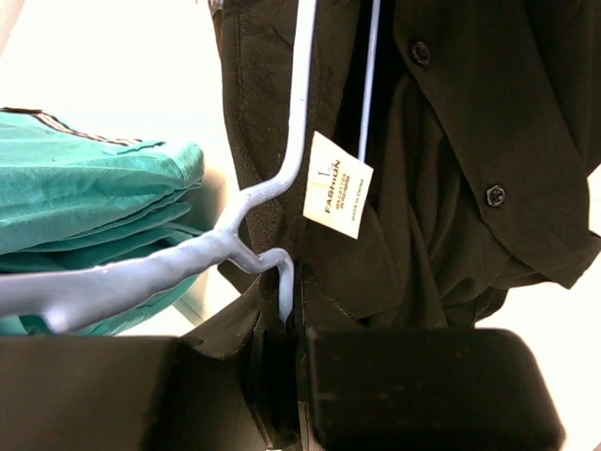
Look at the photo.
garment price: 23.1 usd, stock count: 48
1. What's the z-distance of the surface at (232, 250) from the camera in cm?
Roughly 9.7 cm
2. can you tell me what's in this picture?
a dark buttoned garment with a paper tag hangs by a pale hanger held in a black gripper, with some folded teal fabric off to the left.
3. How far into the scene is the surface at (64, 315), counting from the camera in cm?
Roughly 6.7 cm
4. Estimate the distance from the camera to the point near (85, 188). (Unit: cm)
Roughly 18.3 cm
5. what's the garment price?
the garment price is 23.1 usd.
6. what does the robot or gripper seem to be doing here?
it seems to be handling a dark garment on a hanger.
7. How much distance lies between the point near (85, 188) and the white label near (337, 184), point to point in cm?
Roughly 13.2 cm
